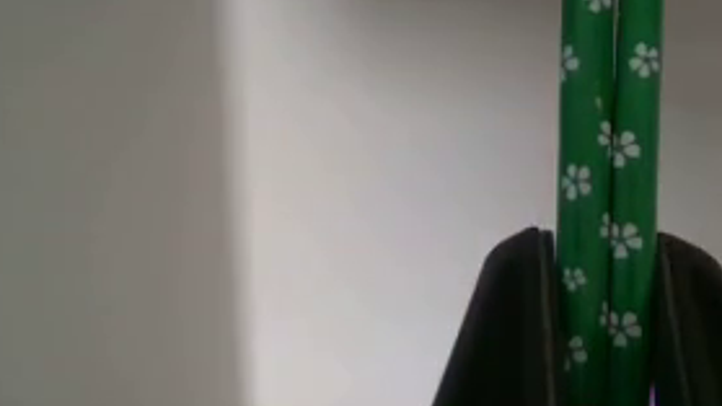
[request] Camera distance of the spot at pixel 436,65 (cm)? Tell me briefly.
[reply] Roughly 18.5 cm from the viewpoint.
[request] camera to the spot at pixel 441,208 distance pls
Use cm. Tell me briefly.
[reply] Close to 19.5 cm.
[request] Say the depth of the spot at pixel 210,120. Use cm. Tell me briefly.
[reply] Estimated at 19.6 cm.
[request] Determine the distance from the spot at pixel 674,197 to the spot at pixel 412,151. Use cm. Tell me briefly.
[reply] About 5.9 cm apart.
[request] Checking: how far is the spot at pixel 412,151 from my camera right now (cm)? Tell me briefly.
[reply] 19.3 cm.
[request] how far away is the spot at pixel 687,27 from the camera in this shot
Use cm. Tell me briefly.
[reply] It's roughly 16.5 cm from the lens.
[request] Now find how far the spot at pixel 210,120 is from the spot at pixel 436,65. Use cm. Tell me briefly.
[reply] About 5.0 cm apart.
